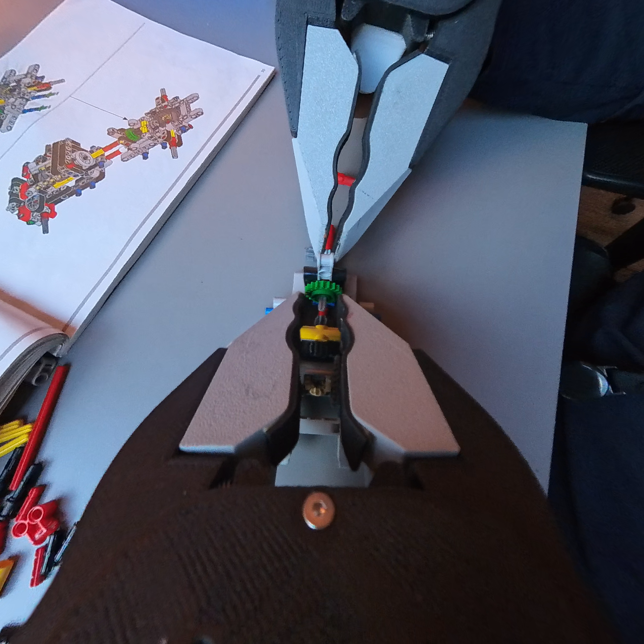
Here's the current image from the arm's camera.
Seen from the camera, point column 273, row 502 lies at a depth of 5.1 cm.
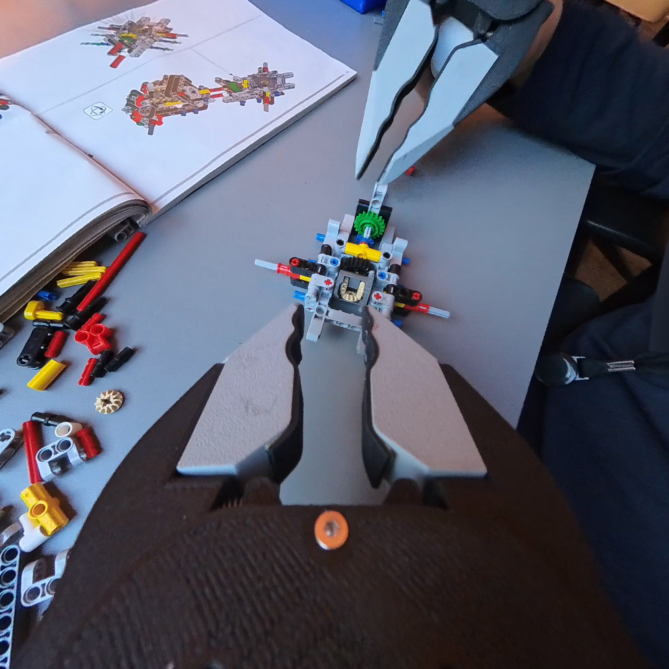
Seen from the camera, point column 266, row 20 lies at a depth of 30.2 cm.
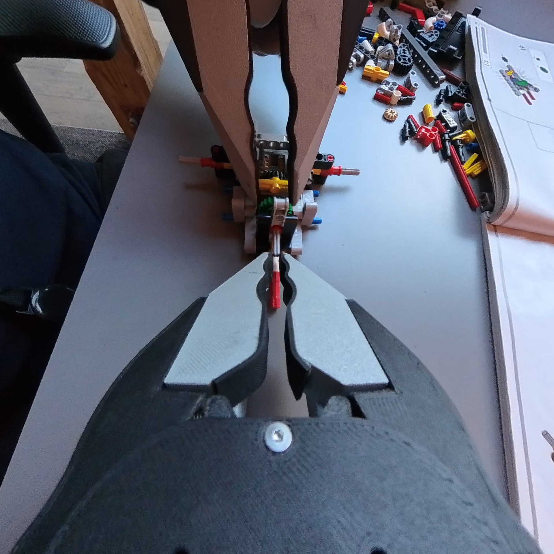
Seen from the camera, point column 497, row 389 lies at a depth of 15.1 cm.
